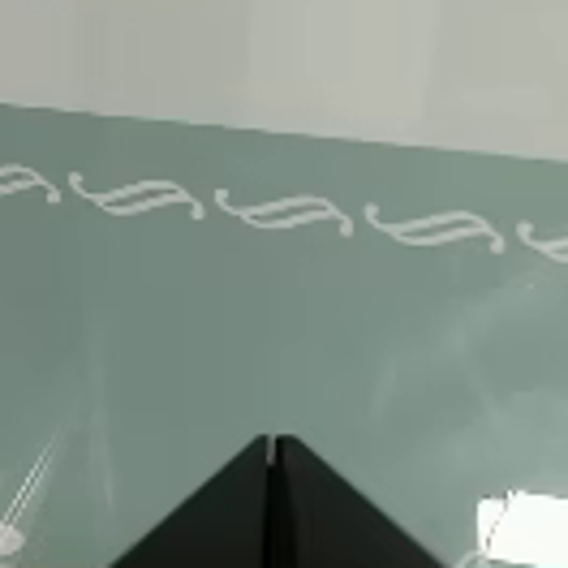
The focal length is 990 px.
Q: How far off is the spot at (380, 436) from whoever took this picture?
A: 10.8 inches
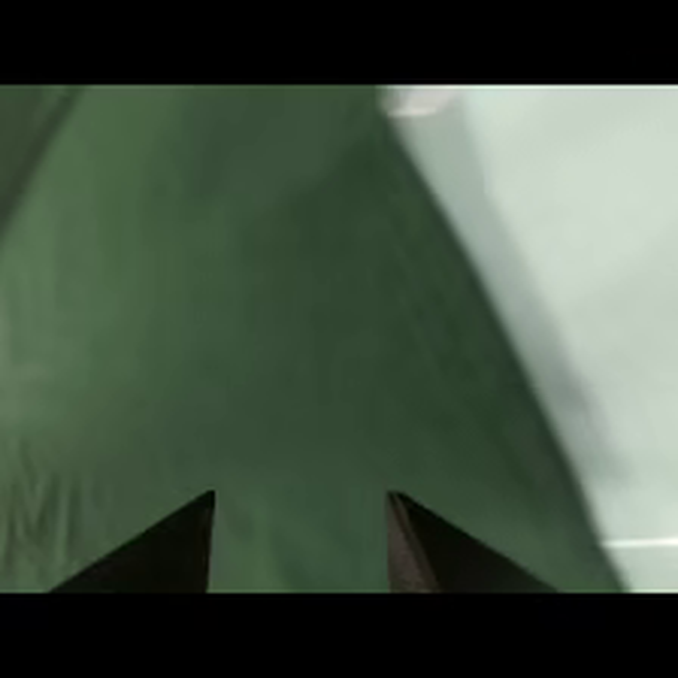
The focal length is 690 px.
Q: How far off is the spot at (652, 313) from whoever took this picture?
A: 5.9 inches
